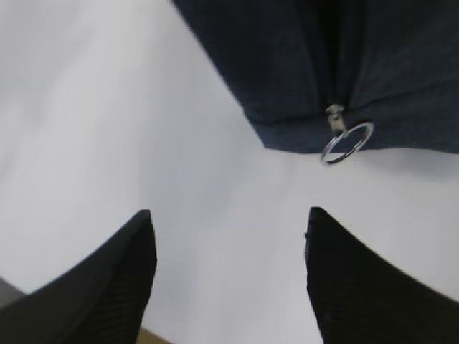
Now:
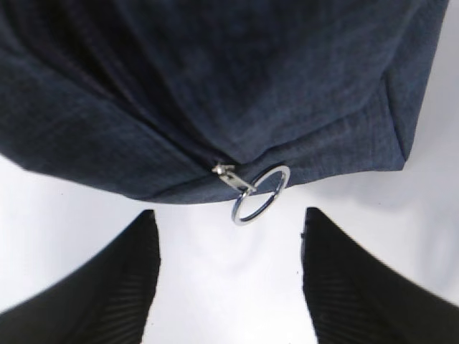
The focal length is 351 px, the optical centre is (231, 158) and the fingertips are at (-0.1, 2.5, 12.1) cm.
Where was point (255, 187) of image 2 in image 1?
[347, 134]
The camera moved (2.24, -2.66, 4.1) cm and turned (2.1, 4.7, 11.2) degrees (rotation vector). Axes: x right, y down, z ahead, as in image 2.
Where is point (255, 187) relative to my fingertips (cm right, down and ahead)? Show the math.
In image 1: (347, 134)
Lens distortion: small
Corrected for the turn = (347, 134) rotated by (-2.1, -4.7, -11.2) degrees = (310, 128)
Parallax in y = 128 − 187 = -59 px
Pixels from centre = 128 − 158 = -30 px
Depth = (focal length × move down − pixels from centre × move ahead) ÷ parallax = (351 × (-2.66) − (-30) × 4.1) ÷ (-59) = (-933.66 − (-123)) ÷ (-59) = -810.66 ÷ (-59) = 13.7 cm
Right of the camera = (x − centre x) × depth ÷ focal length = (255 − 231) × 13.7 ÷ 351 = 0.9 cm
Down from the camera = (y − centre y) × depth ÷ focal length = (187 − 158) × 13.7 ÷ 351 = 1.1 cm
From the fingertips = (right, down, depth) − fingertips = (0.9, 1.1, 13.7) − (-0.1, 2.5, 12.1) = (1.0, -1.4, 1.6) cm
Would closing now pinch that exact spot? no
